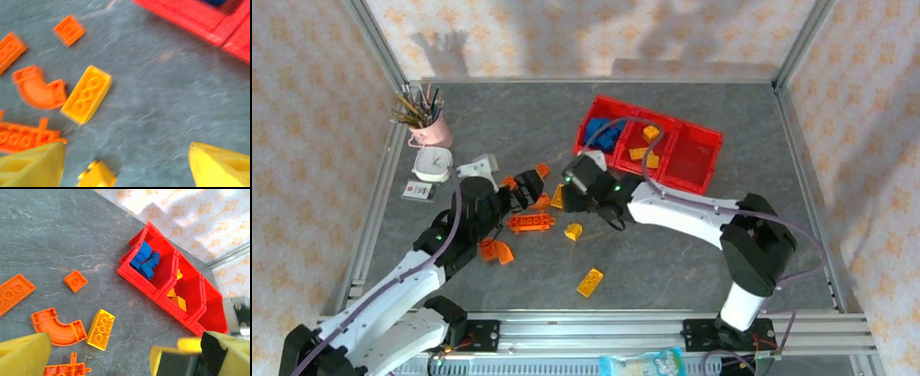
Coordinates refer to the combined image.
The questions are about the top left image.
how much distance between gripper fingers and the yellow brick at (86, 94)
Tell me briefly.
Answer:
That's about 109 millimeters.
